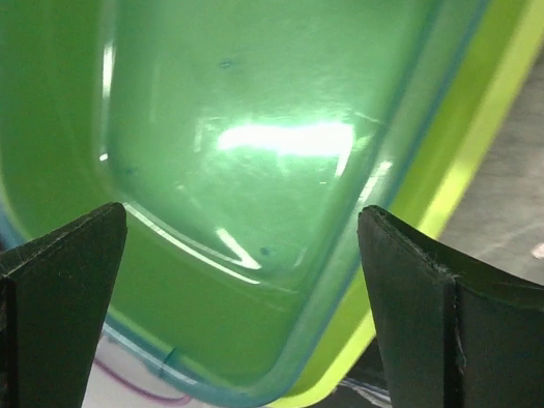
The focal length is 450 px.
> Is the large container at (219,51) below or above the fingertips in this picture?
Above
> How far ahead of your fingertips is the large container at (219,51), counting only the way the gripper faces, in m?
0.16 metres
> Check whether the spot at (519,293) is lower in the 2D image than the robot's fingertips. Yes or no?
Yes
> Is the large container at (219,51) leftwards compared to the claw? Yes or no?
Yes
